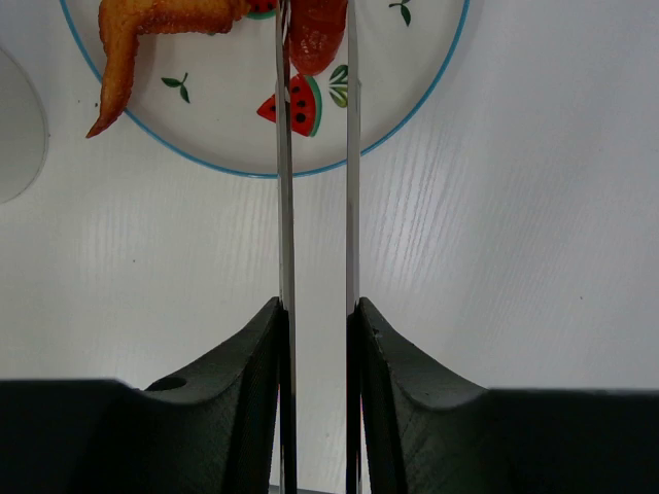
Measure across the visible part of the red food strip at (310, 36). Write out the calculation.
Actual span ≈ 2.7 cm
Edge pixels: (289, 35), (341, 39)
Span in the image = √((341 − 289)² + (39 − 35)²) = 52 px
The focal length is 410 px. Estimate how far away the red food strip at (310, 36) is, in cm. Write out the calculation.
Distance from the camera = focal length × actual span / span in the image = 410 × 2.7 / 52 = 21.3 cm
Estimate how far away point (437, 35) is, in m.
0.214
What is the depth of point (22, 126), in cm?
21.9
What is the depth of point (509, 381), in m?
0.296
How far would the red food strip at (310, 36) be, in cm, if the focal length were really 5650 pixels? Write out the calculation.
Distance from the camera = focal length × actual span / span in the image = 5650 × 2.7 / 52 = 293.4 cm
